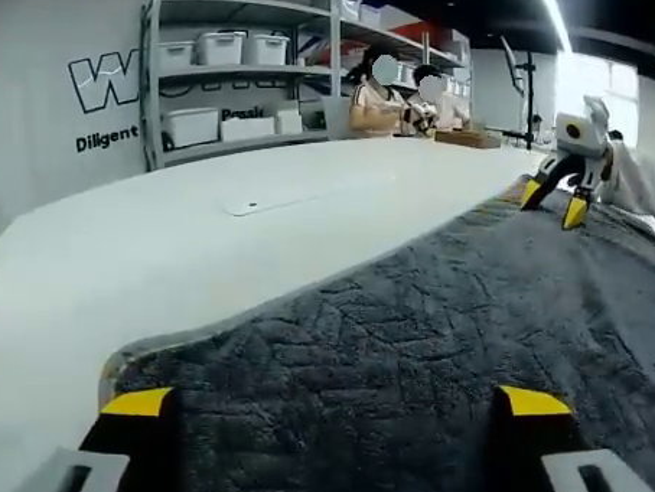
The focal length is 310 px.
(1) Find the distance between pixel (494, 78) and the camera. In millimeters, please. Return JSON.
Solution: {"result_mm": 4522}
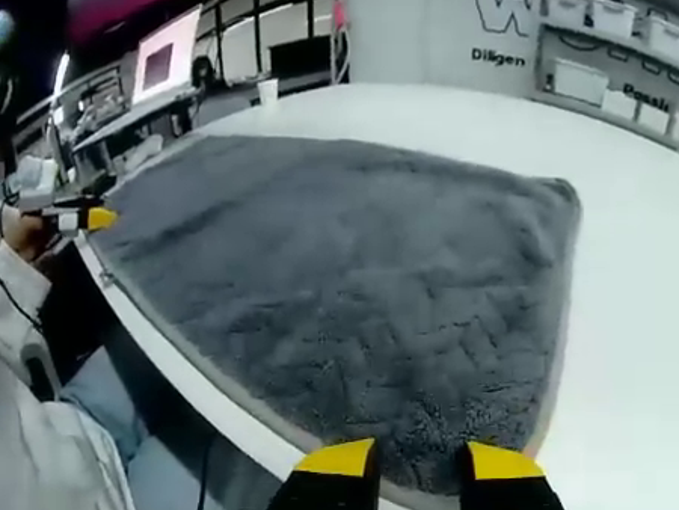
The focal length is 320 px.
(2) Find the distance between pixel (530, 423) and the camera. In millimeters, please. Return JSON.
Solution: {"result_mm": 103}
